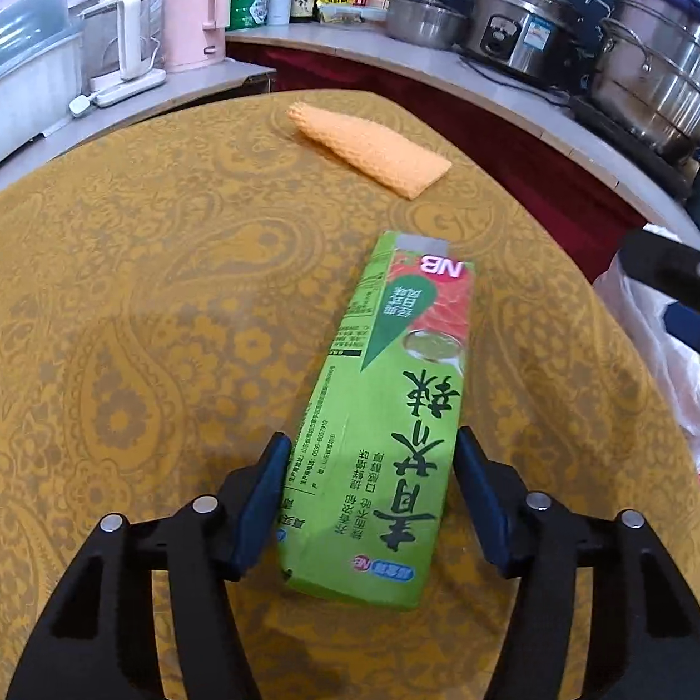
grip width for the green carton at pixel x=366, y=478 (millimeters) = 51
